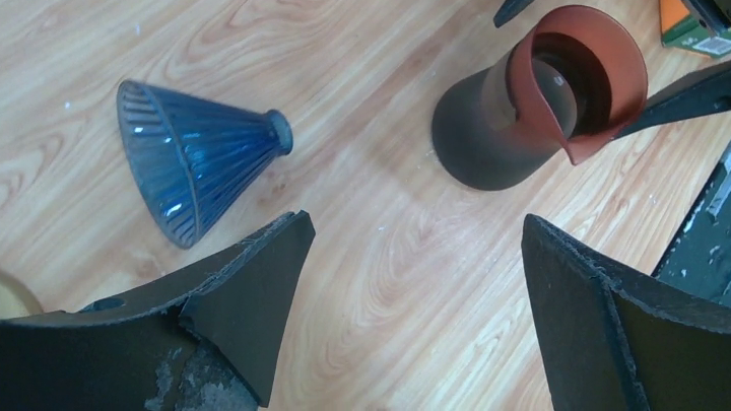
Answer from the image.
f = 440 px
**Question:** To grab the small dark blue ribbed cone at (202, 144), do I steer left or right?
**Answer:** left

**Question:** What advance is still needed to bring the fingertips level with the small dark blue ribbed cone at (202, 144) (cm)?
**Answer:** 6.9 centimeters

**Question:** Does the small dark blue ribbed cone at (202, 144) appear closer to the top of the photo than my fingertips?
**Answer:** yes

